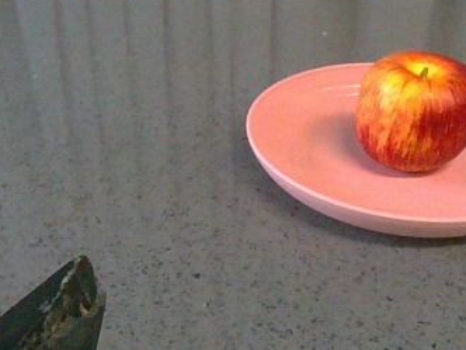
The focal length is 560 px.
Before grasping the apple at (416,110), does the gripper need to go left?
Answer:
No
How far apart are the fingertips and the plate at (312,153)? Report lengths in cm. Roughly is fine.
Answer:
25 cm
If we only count the gripper's forward direction, how far is the apple at (416,110) from the fingertips? Report lengths in cm. Roughly is fine.
Answer:
19 cm
